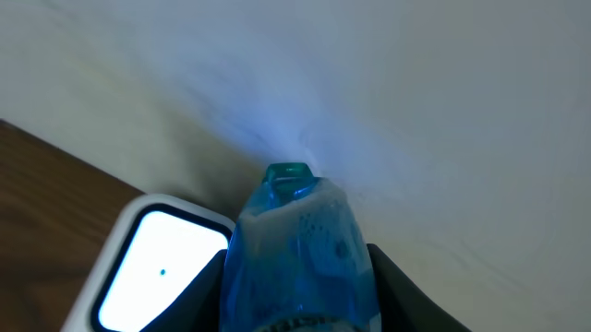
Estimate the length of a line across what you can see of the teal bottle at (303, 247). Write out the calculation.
True size ≈ 3.7 cm
Edge pixels: (229, 247), (366, 247)
Size in the image = 366 - 229 = 137 px
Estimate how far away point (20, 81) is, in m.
0.22
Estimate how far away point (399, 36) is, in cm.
14.7
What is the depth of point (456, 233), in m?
0.23
